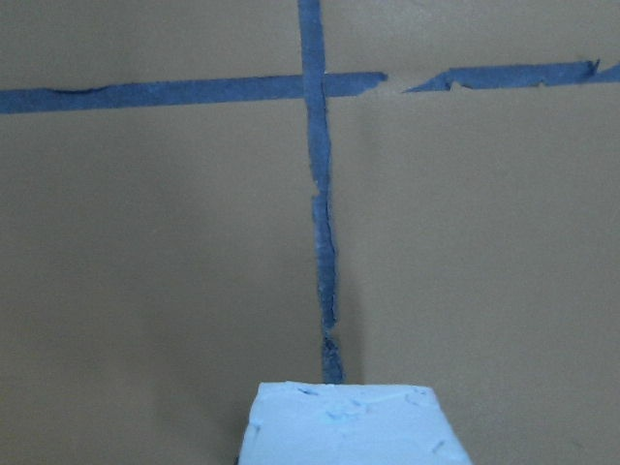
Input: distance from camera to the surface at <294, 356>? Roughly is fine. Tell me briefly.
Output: In camera coordinates, the surface at <294, 356> has a depth of 20 cm.
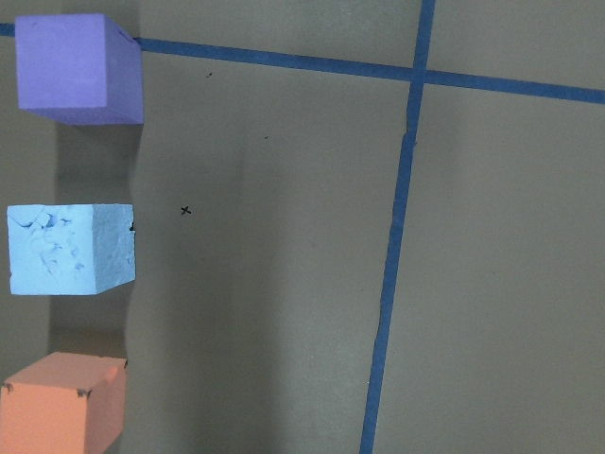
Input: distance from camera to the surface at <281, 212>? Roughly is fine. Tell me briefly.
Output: In camera coordinates, the surface at <281, 212> has a depth of 34 cm.
